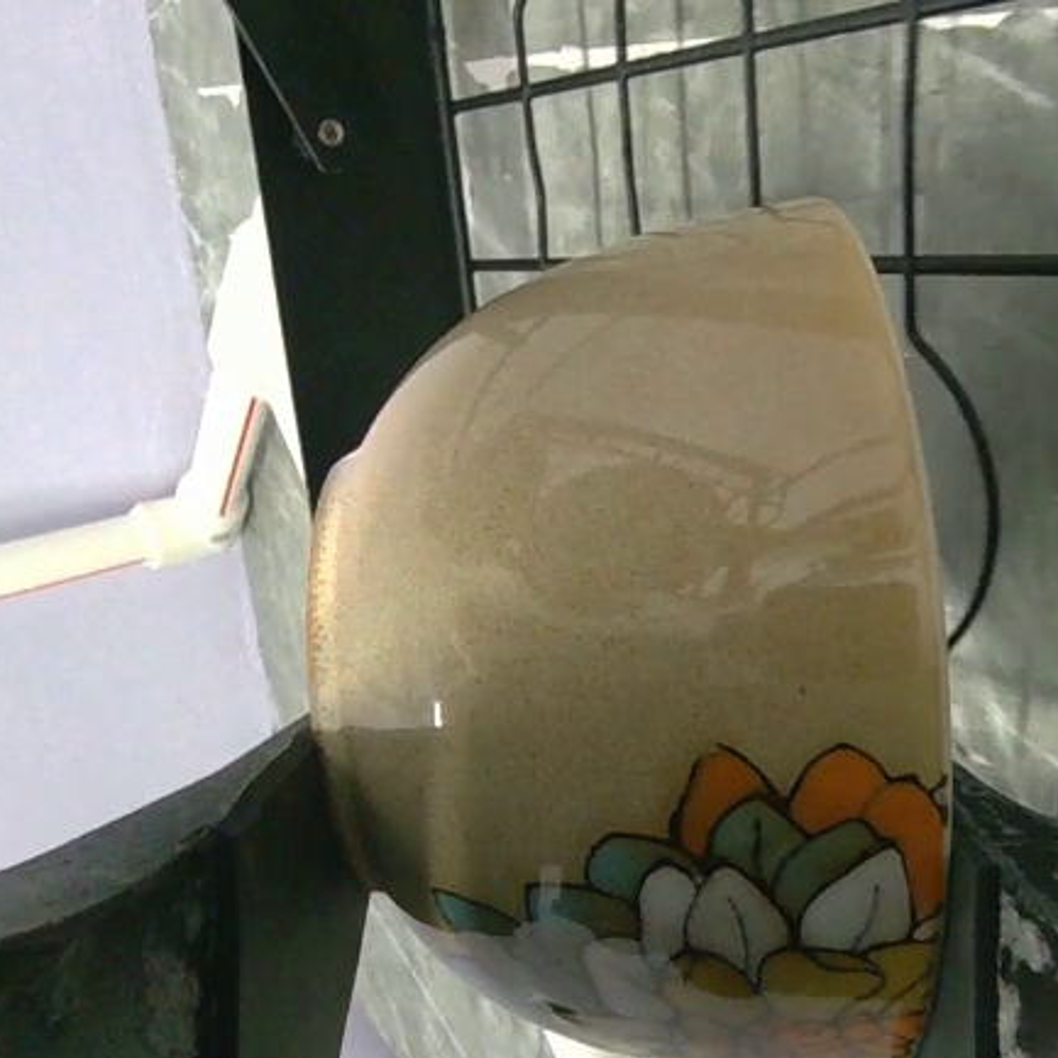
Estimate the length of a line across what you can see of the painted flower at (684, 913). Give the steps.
Actual span ≈ 4.8 cm
Opposite edges: (441, 913), (939, 913)
Apparent span = 939 - 441 = 498 px
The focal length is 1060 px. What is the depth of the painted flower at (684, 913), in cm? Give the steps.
Depth = focal length * actual span / apparent span = 1060 * 4.8 / 498 = 10.2 cm
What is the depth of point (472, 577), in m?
0.098
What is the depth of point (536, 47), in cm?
24.2
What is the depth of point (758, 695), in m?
0.091
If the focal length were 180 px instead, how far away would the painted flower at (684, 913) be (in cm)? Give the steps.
Depth = focal length * actual span / apparent span = 180 * 4.8 / 498 = 1.7 cm
